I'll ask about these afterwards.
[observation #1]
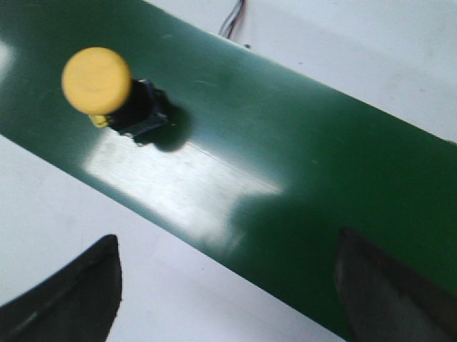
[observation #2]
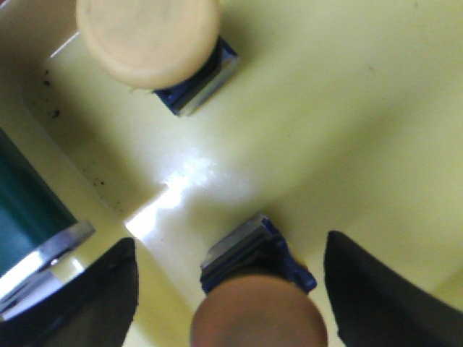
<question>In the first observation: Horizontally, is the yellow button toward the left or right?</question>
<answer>left</answer>
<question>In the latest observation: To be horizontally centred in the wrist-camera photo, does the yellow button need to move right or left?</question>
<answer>right</answer>
